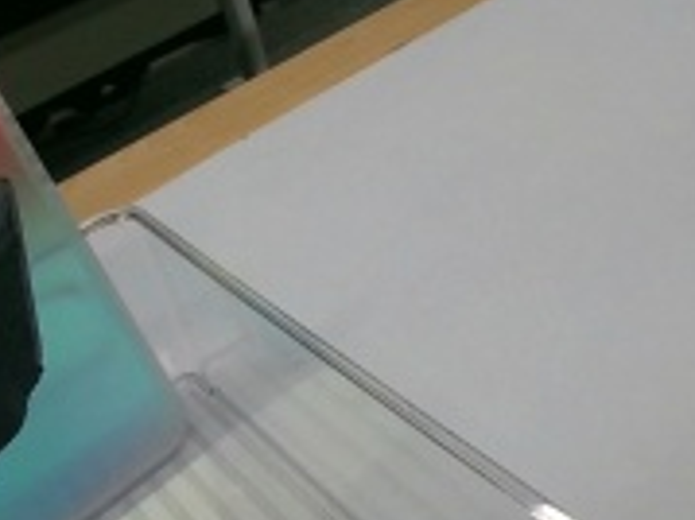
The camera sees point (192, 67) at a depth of 220.7 cm.
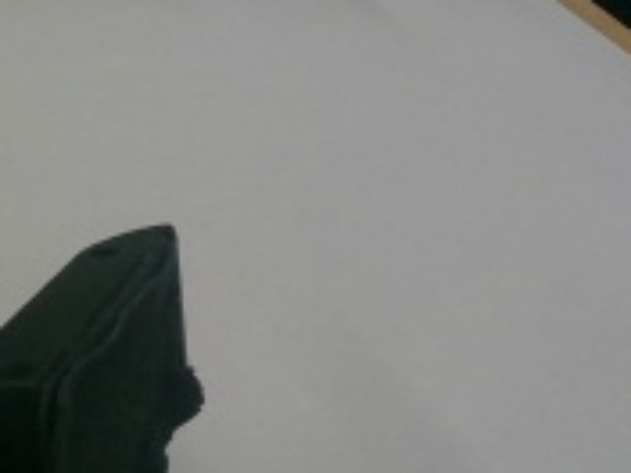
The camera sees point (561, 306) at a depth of 25.2 cm.
